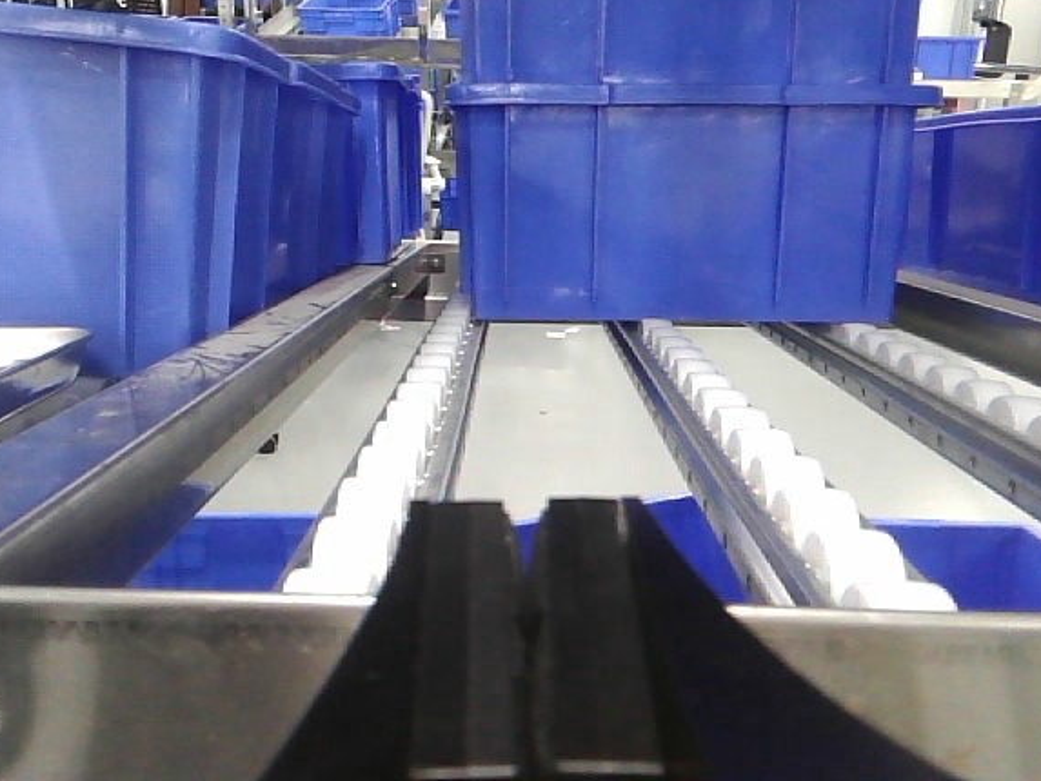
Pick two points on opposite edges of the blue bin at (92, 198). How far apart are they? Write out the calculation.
Real span ~ 14.2 cm
Edges: (80, 325), (112, 14)
Apparent span = sqrt((112 - 80)**2 + (325 - 14)**2) = 313 px
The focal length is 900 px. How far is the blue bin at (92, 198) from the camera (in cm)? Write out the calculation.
Depth = focal length * real span / apparent span = 900 * 14.2 / 313 = 40.8 cm
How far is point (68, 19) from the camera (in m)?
0.399
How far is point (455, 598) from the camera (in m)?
0.091
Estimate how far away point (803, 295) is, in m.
0.673
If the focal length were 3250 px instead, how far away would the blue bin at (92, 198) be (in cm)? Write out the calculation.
Depth = focal length * real span / apparent span = 3250 * 14.2 / 313 = 147.4 cm
